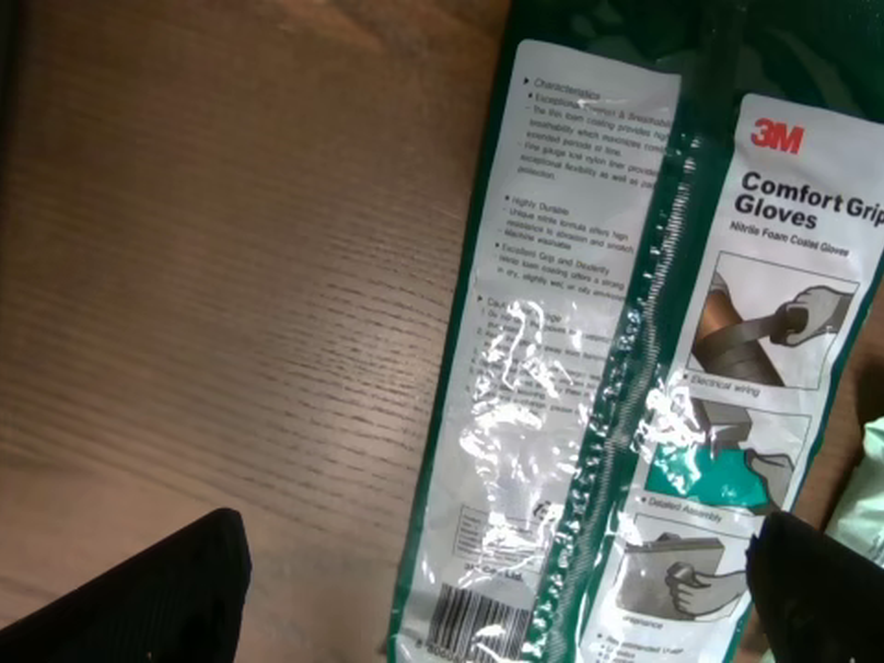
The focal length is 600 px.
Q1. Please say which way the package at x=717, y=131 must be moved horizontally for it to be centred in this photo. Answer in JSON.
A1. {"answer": "left"}

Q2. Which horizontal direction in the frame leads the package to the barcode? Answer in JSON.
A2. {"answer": "left"}

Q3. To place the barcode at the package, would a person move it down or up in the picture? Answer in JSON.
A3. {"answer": "up"}

